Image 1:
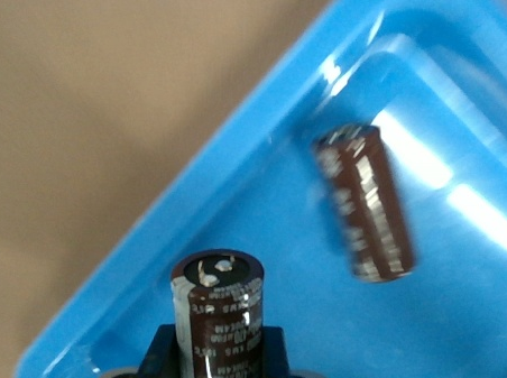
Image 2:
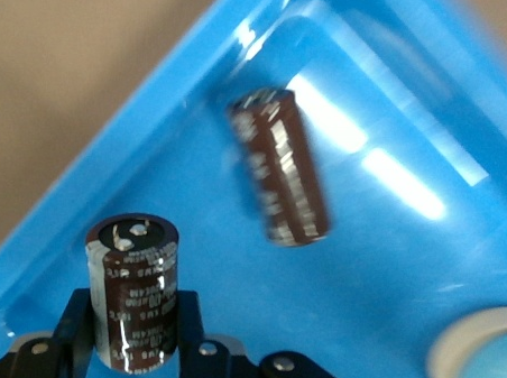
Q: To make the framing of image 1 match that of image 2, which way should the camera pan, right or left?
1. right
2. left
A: 1.
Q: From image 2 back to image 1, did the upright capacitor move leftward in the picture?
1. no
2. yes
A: 1.
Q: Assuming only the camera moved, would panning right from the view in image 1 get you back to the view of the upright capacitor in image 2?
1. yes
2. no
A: 1.
